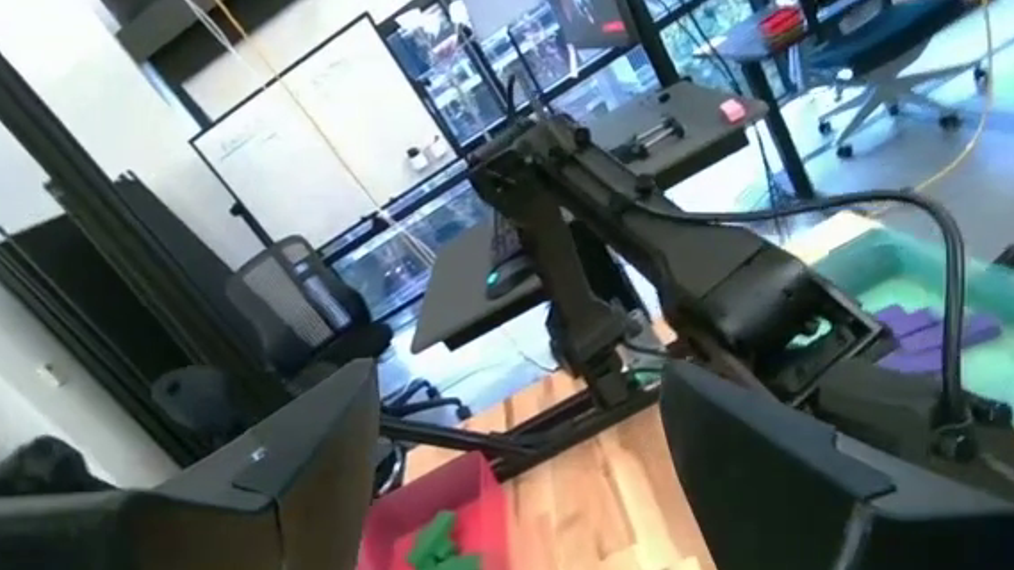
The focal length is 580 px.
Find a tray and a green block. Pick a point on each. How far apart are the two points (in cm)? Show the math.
Tray: at (886, 268), depth: about 65.4 cm
Green block: at (433, 537), depth: about 69.8 cm
Difference in the image plane: about 61.2 cm
Depth difference = 69.8 - 65.4 = 4.4 cm
Straight-line distance = sqrt(difference in the image plane^2 + depth difference^2) = sqrt(61.2^2 + 4.4^2) = 61.4 cm
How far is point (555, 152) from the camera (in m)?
0.43
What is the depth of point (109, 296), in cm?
266.2
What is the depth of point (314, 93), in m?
3.08
